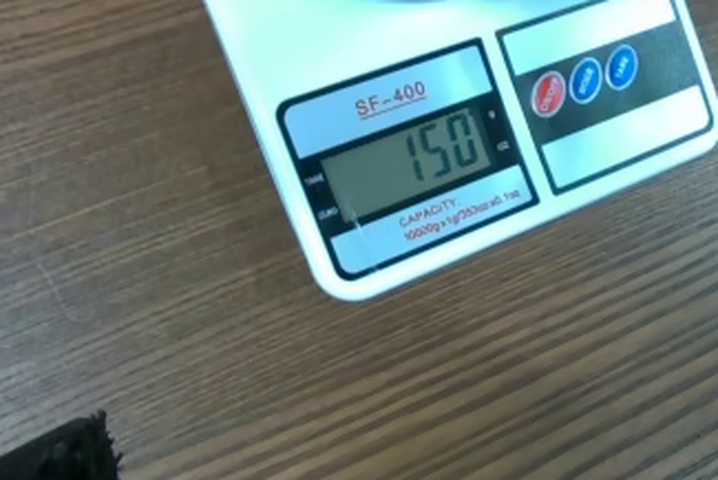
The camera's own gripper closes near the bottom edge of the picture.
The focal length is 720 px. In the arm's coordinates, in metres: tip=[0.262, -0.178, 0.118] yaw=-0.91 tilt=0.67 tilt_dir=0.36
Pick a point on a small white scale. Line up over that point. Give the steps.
Small white scale: pixel (418, 142)
Spot straight below the gripper: (362, 394)
Offset right in the picture ≈ 0.012 m
Offset up in the picture ≈ 0.076 m
Picture right, in the arm's axes = (cos(yaw), sin(yaw)) = (cos(-0.91), sin(-0.91)) = (0.614, -0.790)
Picture up, in the arm's axes = (-sin(yaw), cos(yaw)) = (0.790, 0.614)
Move = offset right × picture right + offset up × picture up = 0.012 × (0.614, -0.790) + 0.076 × (0.790, 0.614) = (0.067, 0.037) m
Target = tip + move = (0.262, -0.178) + (0.067, 0.037) = (0.329, -0.141) m
Distance to move = √(0.067² + 0.037²) = 0.077 m
Already lined up (within 0.02 m)? 0.077 ≥ 0.02, so no
